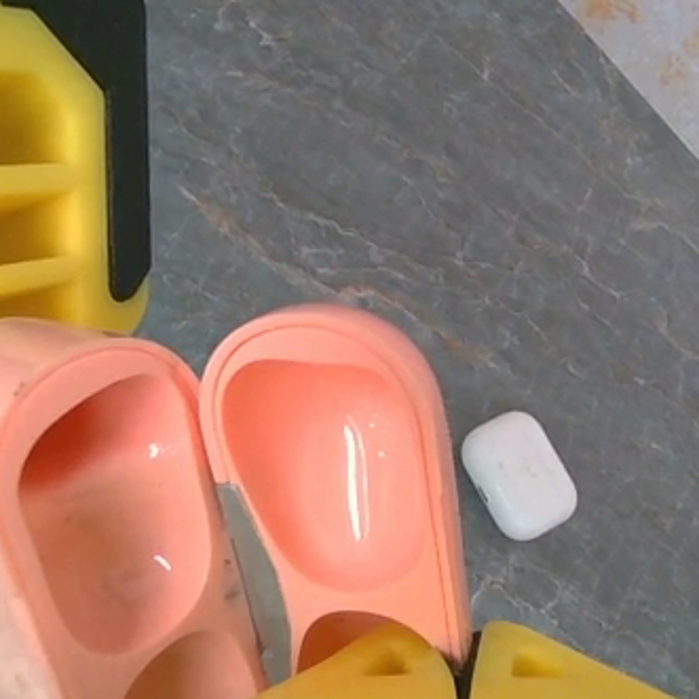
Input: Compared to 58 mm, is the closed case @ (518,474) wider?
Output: No.
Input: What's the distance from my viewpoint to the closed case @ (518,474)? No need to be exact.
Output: Approx. 39 cm.
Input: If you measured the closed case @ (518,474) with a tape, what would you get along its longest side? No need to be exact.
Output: Approx. 6 cm.
